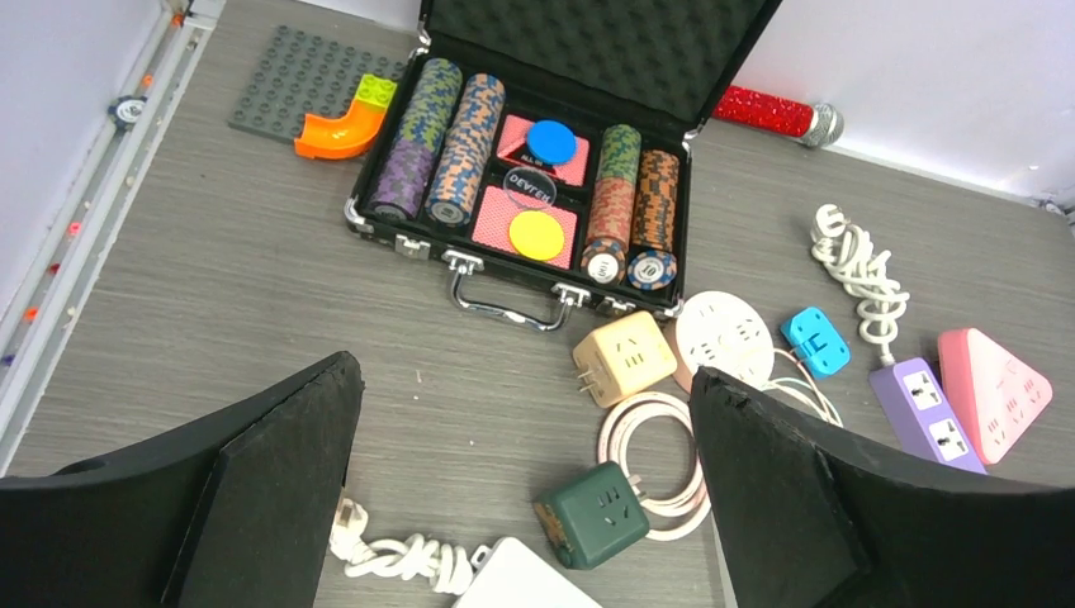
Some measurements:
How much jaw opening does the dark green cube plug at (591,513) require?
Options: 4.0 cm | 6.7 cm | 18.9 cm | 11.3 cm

6.7 cm

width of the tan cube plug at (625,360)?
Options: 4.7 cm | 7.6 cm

7.6 cm

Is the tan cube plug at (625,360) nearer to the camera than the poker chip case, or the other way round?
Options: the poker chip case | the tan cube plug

the tan cube plug

